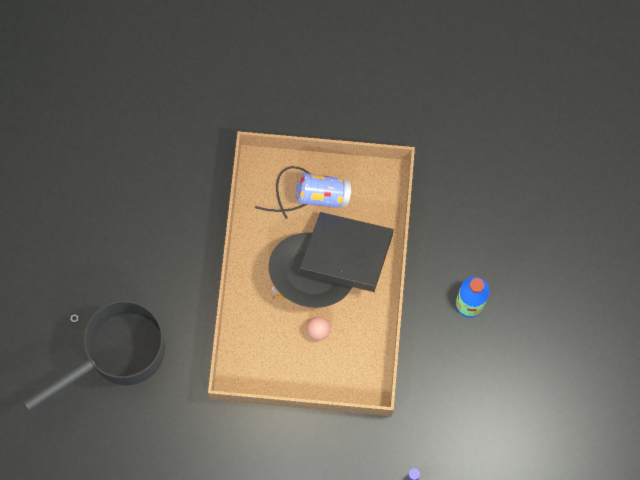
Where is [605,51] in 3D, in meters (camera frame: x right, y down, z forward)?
(0.667, -0.440, 3.849)

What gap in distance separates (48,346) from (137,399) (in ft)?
0.764

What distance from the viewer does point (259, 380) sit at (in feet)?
11.878

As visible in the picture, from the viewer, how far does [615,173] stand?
376.4 cm

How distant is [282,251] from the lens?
3652mm

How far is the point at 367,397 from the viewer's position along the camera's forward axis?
3611 mm

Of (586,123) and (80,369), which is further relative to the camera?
(586,123)

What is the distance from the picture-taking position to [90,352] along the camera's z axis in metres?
3.611

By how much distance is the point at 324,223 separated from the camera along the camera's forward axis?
367.3 centimetres

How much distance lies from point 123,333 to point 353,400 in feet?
1.739

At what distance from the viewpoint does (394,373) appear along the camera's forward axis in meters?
3.553

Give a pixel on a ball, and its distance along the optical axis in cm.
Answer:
(318,328), 360.0 cm

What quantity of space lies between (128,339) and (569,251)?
1007 mm

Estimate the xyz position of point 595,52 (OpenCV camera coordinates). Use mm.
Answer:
(644, -438, 3848)

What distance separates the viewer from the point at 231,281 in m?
3.683

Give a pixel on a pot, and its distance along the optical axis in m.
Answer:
(116,348), 3.637 m

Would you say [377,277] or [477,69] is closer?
[377,277]

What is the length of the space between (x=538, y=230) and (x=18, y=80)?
1246 millimetres
